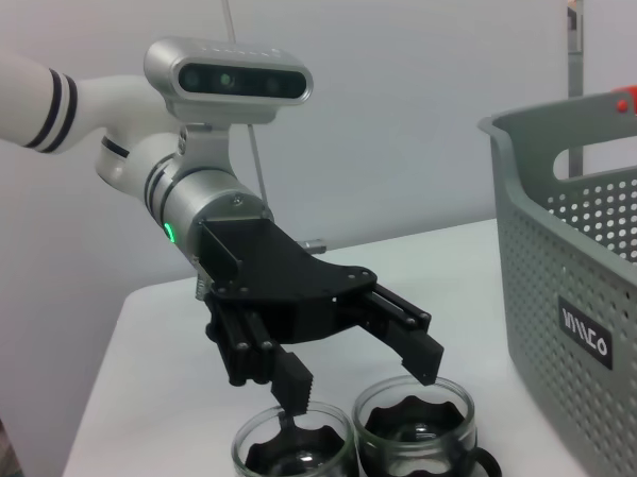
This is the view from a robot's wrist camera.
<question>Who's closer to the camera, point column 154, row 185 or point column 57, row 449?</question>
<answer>Point column 154, row 185</answer>
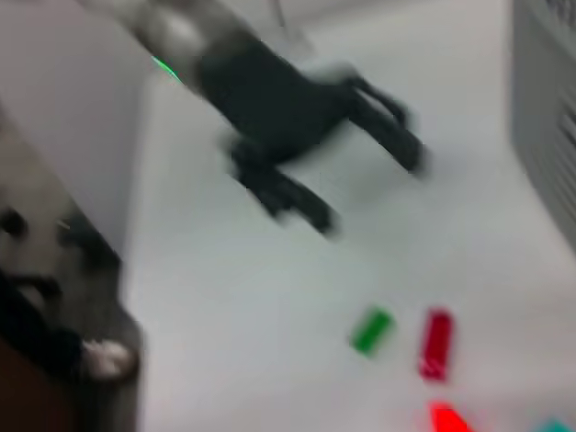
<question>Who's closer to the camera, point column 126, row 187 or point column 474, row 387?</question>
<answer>Point column 474, row 387</answer>
